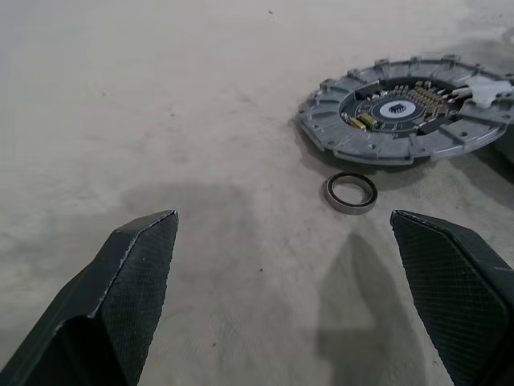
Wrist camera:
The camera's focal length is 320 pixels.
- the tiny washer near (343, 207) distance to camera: 4.8in
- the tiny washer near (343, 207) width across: 0.8in
